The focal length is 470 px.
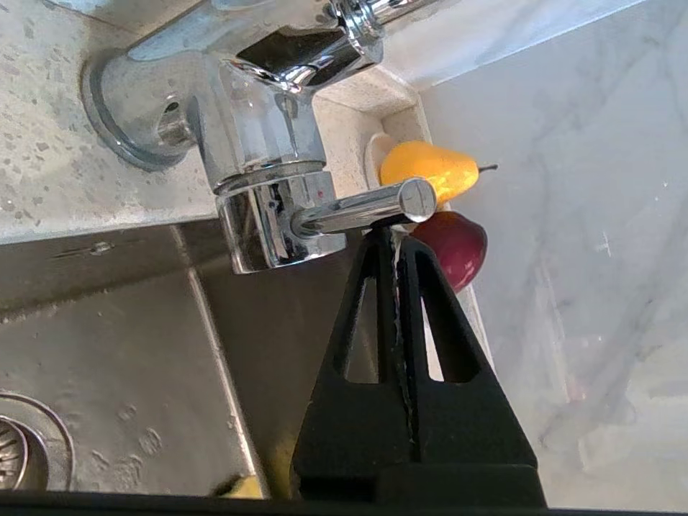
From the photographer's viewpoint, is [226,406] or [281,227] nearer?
[281,227]

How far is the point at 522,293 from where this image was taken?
0.53 m

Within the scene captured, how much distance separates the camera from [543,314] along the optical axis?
52.6 centimetres

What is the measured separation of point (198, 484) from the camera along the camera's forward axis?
0.43 m

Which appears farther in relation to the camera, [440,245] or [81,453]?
[440,245]

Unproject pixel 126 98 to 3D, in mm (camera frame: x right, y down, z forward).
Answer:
(-92, -67, 197)

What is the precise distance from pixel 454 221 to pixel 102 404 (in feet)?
1.20

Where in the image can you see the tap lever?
(374,206)

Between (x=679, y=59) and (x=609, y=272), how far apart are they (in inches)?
8.54

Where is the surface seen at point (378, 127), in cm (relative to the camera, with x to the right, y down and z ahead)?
(3.9, -14.8, 53.3)

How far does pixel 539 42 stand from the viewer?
0.49 meters

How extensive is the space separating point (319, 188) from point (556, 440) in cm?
48.3

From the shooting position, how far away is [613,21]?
1.538 feet

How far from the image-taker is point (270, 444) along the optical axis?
0.51m

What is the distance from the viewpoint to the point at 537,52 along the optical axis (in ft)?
1.62

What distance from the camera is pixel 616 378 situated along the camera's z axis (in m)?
0.50

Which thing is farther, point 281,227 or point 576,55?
point 576,55

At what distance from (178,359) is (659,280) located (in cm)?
49.3
